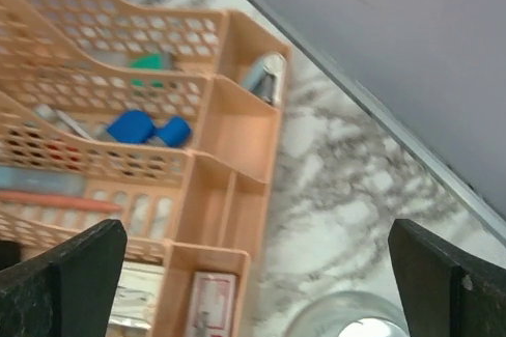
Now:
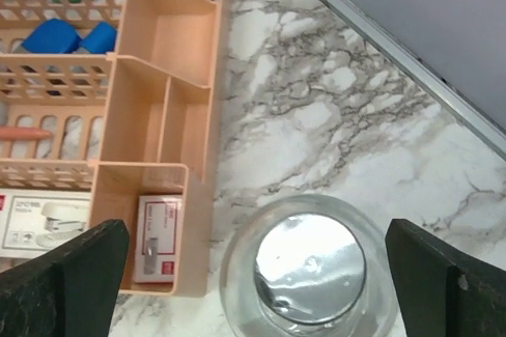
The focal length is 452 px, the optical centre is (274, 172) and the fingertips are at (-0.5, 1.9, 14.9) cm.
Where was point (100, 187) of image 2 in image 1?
[170, 264]
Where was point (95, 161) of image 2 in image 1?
[169, 241]
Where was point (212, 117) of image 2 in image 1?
[266, 208]
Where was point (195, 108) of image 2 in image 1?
[250, 197]
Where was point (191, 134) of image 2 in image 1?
[245, 220]
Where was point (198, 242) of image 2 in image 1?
[245, 319]
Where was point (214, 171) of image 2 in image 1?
[262, 255]
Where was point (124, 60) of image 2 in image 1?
[201, 156]
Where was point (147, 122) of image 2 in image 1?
[207, 206]
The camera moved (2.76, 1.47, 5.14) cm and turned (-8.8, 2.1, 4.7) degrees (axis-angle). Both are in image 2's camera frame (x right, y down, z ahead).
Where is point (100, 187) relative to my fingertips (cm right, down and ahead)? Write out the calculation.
Same point in image 1: (170, 264)
Lens distortion: small
With the camera's turn undone = (170, 264) rotated by (8.8, -2.1, -4.7) degrees = (160, 203)
Shift in x = 160 − 100 = 60 px
Pixels from centre = 160 − 274 = -114 px
Depth = (focal length × move right − pixels from centre × move ahead) / shift = (452 × 2.76 − (-114) × 5.14) / 60 = (1247.52 − (-585.96)) / 60 = 1833.48 / 60 = 30.6 cm
Right of the camera = (x − centre x) × depth / focal length = (100 − 274) × 30.6 / 452 = -11.8 cm
Down from the camera = (y − centre y) × depth / focal length = (187 − 172) × 30.6 / 452 = 1.0 cm
Offset = (right, down, depth) − fingertips = (-11.8, 1.0, 30.6) − (-0.5, 1.9, 14.9) = (-11.3, -0.9, 15.7) cm
If I closed now, would that point be between the fingertips? no
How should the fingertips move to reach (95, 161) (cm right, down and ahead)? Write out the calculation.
Same point in image 1: (169, 241)
Lens distortion: small
With the camera's turn undone = (169, 241) rotated by (8.8, -2.1, -4.7) degrees = (156, 180)
Shift in x = 156 − 95 = 61 px
Pixels from centre = 156 − 274 = -118 px
Depth = (focal length × move right − pixels from centre × move ahead) / shift = (452 × 2.76 − (-118) × 5.14) / 61 = (1247.52 − (-606.52)) / 61 = 1854.04 / 61 = 30.4 cm
Right of the camera = (x − centre x) × depth / focal length = (95 − 274) × 30.4 / 452 = -12.0 cm
Down from the camera = (y − centre y) × depth / focal length = (161 − 172) × 30.4 / 452 = -0.7 cm
Offset = (right, down, depth) − fingertips = (-12.0, -0.7, 30.4) − (-0.5, 1.9, 14.9) = (-11.5, -2.6, 15.5) cm
If I closed now, would that point be between the fingertips? no
